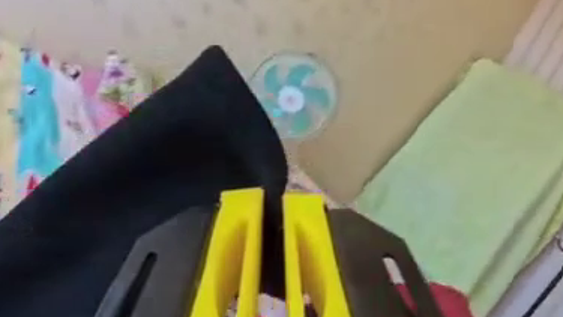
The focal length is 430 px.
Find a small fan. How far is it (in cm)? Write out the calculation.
Position in the image: (296, 92)
Edge pixels: (275, 54), (320, 129)
Size in pixels = √((320 − 275)² + (129 − 54)²) = 87 px
Real size ≈ 39.2 cm
Depth = focal length × real size ÷ size in pixels = 430 × 39.2 ÷ 87 = 193.7 cm
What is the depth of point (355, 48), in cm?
222.6
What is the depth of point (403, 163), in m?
2.786
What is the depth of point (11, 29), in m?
1.386
